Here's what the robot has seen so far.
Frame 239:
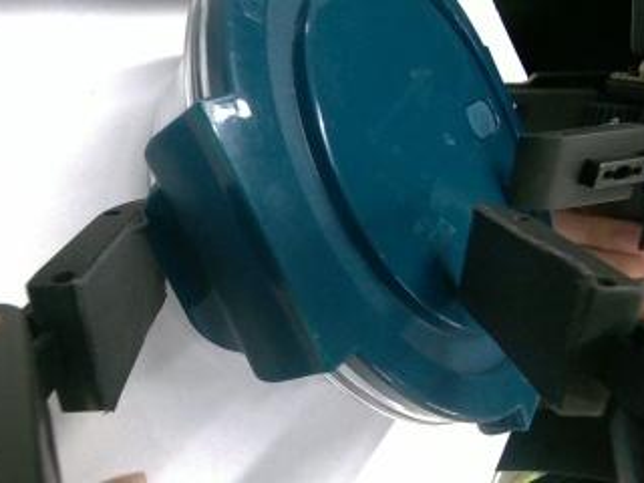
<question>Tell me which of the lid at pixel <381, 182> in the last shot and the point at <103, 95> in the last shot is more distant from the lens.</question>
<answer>The point at <103, 95> in the last shot.</answer>
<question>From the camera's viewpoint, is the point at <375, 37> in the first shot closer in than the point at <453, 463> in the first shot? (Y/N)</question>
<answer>Y.</answer>
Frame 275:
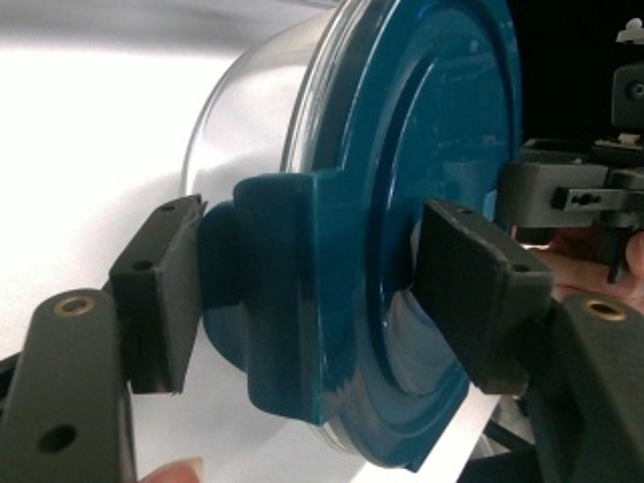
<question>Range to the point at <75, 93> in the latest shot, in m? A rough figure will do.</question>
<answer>About 0.15 meters.</answer>
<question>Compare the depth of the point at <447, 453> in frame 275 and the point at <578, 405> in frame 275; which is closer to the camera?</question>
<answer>The point at <578, 405> in frame 275.</answer>
